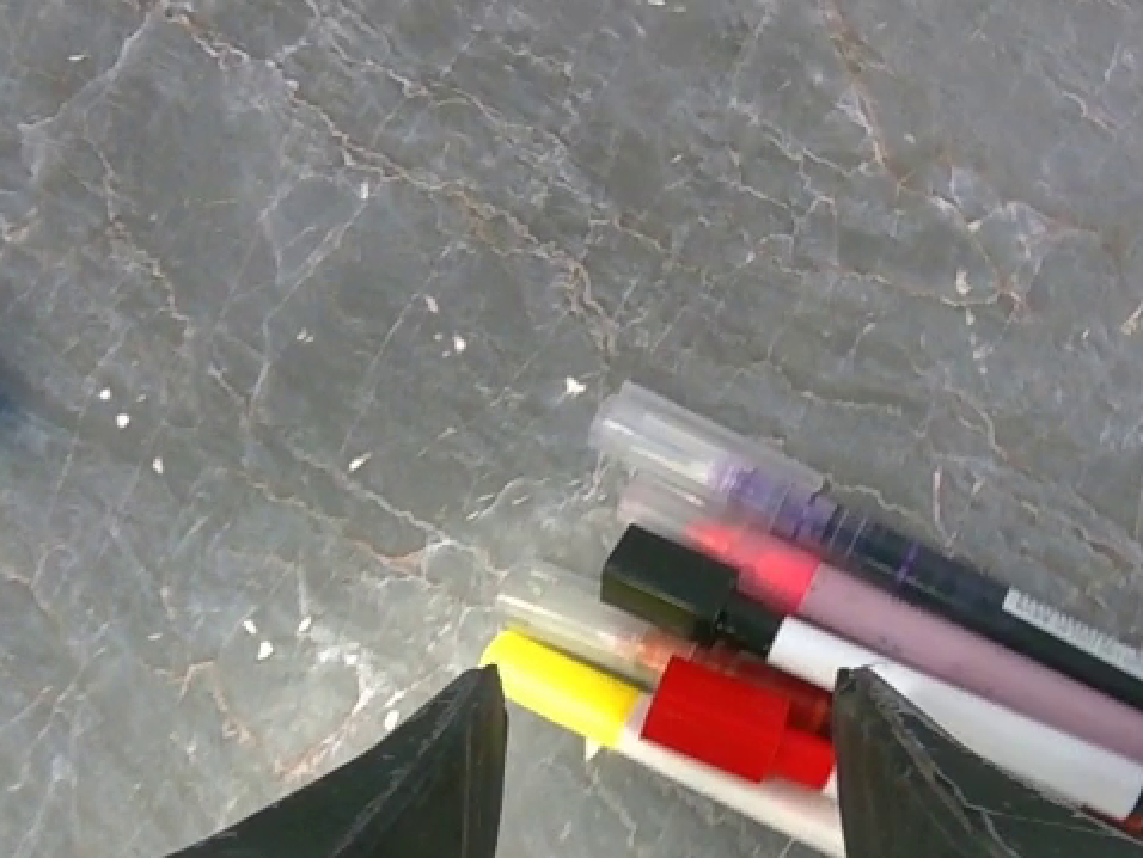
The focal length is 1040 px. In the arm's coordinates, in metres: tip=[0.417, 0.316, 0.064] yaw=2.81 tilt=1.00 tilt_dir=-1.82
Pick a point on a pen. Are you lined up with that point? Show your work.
Pen: at (661, 438)
Where the gripper would land if it went straight down: (694, 687)
Gap right in the image ≈ -0.007 m
Gap up in the image ≈ 0.047 m
Image right, in the arm's axes = (cos(yaw), sin(yaw)) = (cos(2.81), sin(2.81)) = (-0.946, 0.326)
Image up, in the arm's axes = (-sin(yaw), cos(yaw)) = (-0.326, -0.946)
Move = gap right · image right + gap up · image up = -0.007 · (-0.946, 0.326) + 0.047 · (-0.326, -0.946) = (-0.009, -0.047) m
Target = tip + move = (0.417, 0.316) + (-0.009, -0.047) = (0.408, 0.269) m
Distance to move = √((-0.009)² + (-0.047)²) = 0.048 m
Lined up (within 0.02 m)? 0.048 ≥ 0.02, so no
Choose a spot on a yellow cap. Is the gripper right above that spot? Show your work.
Yellow cap: at (555, 687)
Where the gripper would land if it went straight down: (694, 687)
Gap right in the image ≈ -0.028 m
Gap up in the image ≈ 0.000 m
Image right, in the arm's axes = (cos(yaw), sin(yaw)) = (cos(2.81), sin(2.81)) = (-0.946, 0.326)
Image up, in the arm's axes = (-sin(yaw), cos(yaw)) = (-0.326, -0.946)
Move = gap right · image right + gap up · image up = -0.028 · (-0.946, 0.326) + 0.000 · (-0.326, -0.946) = (0.026, -0.009) m
Target = tip + move = (0.417, 0.316) + (0.026, -0.009) = (0.443, 0.307) m
Distance to move = √(0.026² + (-0.009)²) = 0.028 m
Lined up (within 0.02 m)? 0.028 ≥ 0.02, so no
